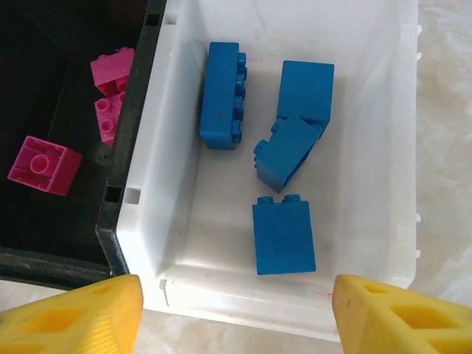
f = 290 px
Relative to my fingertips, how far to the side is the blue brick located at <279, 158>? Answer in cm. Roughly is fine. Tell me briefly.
Around 2 cm right.
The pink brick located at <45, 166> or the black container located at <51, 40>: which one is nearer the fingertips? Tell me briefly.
Go with the pink brick.
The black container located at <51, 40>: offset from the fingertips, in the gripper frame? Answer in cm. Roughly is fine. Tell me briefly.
It's 14 cm left, 7 cm up and 17 cm forward.
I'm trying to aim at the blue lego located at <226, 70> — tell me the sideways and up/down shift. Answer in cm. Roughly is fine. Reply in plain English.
Needs 1 cm left and 6 cm up to point at the blue lego located at <226, 70>.
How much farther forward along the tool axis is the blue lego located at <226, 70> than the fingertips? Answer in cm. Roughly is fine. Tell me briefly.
The blue lego located at <226, 70>: 12 cm.
